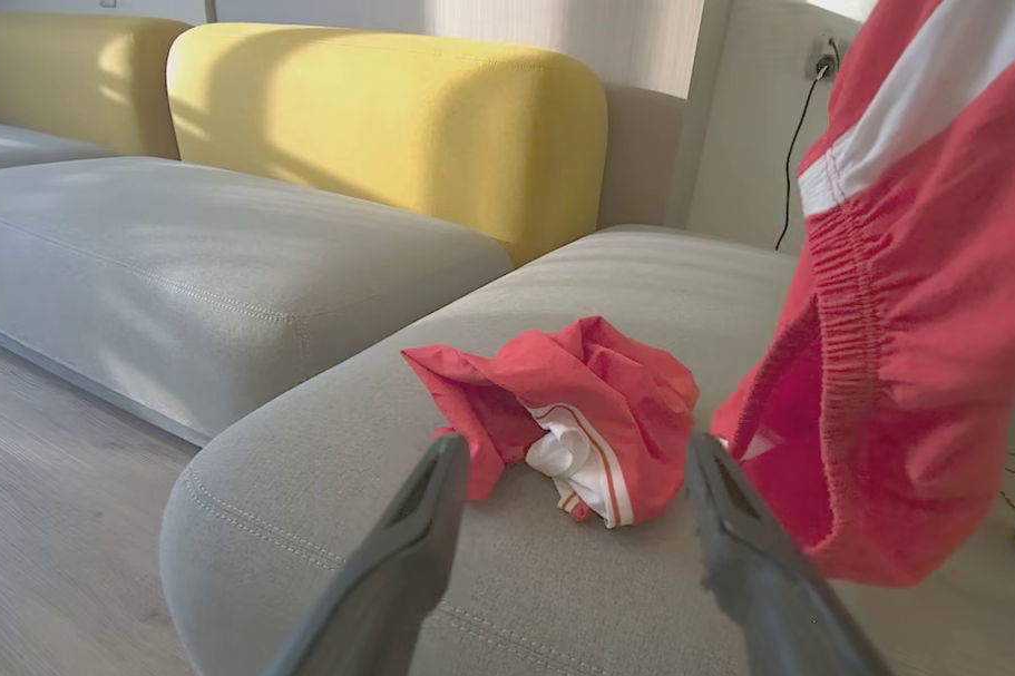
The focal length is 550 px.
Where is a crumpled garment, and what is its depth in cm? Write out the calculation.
Position in the image: (596, 389)
Edges: (543, 331), (576, 518)
Size in the image = √((576 - 543)² + (518 - 331)²) = 190 px
Physical size ≈ 13.1 cm
Distance = focal length × physical size / size in the image = 550 × 13.1 / 190 = 37.9 cm
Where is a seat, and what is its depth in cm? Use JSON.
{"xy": [550, 623], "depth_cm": 33.5}
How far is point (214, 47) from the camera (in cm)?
124.4
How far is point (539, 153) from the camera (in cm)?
103.3
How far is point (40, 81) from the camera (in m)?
1.487
